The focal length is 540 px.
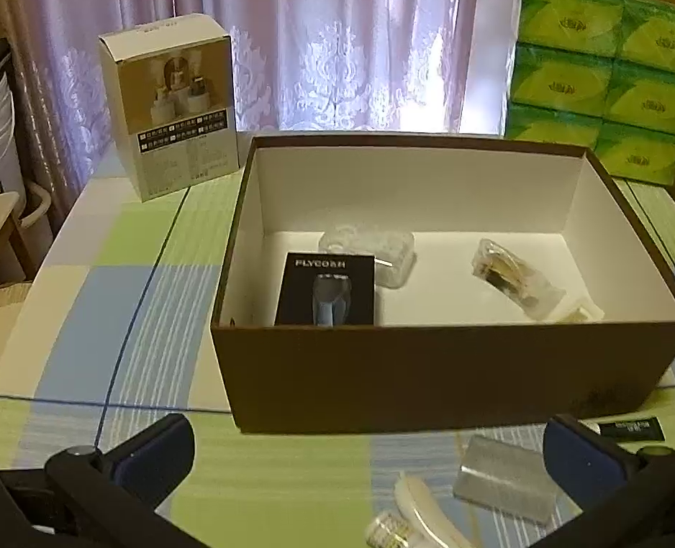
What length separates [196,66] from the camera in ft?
1.792

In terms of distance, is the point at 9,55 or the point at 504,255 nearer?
the point at 504,255

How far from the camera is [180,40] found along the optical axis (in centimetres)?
53.3

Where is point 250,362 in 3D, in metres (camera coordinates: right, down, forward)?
(-0.056, 0.056, 0.338)

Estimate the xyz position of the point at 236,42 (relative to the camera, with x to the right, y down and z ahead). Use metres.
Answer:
(-0.289, -0.647, 1.389)

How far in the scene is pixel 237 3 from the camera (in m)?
1.337

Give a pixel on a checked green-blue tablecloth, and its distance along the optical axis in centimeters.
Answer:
[144,276], 52.4 centimeters

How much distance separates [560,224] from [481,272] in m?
0.126

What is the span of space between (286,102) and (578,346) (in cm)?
140.1

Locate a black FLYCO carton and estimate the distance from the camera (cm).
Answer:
(327,290), 44.8 cm

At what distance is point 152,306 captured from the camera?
494mm

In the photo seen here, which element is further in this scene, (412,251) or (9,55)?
(9,55)

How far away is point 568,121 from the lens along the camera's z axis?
0.639 meters

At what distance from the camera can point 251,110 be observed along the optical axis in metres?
1.543

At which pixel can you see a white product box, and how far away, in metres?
[173,103], 0.559 metres

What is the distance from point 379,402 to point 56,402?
27.7 cm

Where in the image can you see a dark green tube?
(633, 427)

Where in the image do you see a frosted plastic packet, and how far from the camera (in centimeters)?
(504, 477), 34.0 centimeters

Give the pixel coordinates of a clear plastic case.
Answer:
(370, 247)

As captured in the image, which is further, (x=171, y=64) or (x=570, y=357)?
(x=171, y=64)

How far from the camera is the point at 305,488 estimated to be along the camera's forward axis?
365 millimetres

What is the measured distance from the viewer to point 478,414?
387mm

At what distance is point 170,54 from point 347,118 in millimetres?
1116
